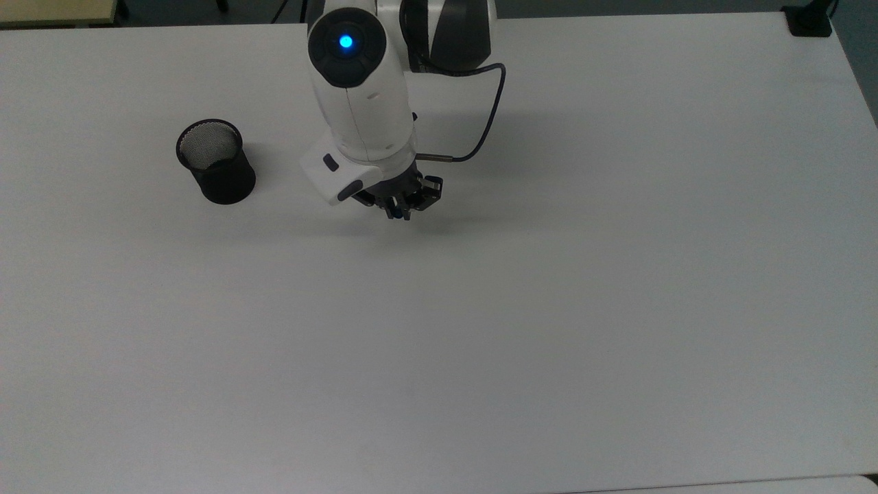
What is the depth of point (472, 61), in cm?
60.3
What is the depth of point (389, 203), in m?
0.83
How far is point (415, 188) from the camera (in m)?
0.75
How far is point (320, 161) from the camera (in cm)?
65.0
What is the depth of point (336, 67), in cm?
51.7
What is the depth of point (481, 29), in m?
0.58
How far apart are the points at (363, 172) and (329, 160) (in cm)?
4.2
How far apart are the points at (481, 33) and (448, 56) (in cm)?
3.8
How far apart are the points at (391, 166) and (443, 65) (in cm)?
11.6
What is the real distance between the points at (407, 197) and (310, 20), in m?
0.26
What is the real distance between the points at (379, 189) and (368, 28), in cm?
21.9
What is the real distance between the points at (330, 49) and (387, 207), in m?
0.32
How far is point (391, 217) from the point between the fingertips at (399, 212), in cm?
1.6
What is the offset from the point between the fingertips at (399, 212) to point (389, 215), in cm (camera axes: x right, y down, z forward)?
-1.2, 0.6, -1.4
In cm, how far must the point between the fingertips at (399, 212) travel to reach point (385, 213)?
2.7
